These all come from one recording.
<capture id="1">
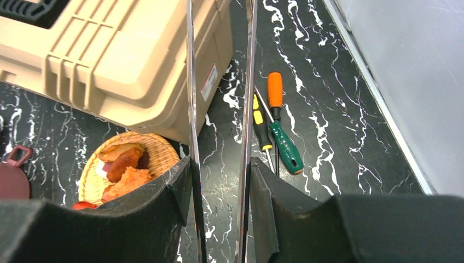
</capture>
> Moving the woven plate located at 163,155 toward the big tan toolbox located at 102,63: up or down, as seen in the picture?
Up
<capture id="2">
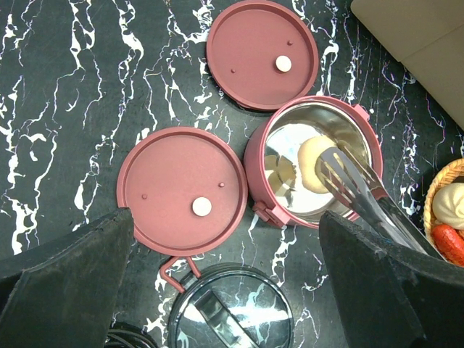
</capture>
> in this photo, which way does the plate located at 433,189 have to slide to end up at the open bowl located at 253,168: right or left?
Left
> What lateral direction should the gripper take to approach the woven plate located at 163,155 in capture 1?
Left
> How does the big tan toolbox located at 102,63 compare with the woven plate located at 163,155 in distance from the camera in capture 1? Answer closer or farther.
Closer
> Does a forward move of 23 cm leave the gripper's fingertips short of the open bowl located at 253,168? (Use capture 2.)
Nope
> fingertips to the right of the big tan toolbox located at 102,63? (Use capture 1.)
Yep
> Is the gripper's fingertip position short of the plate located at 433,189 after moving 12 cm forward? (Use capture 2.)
Yep
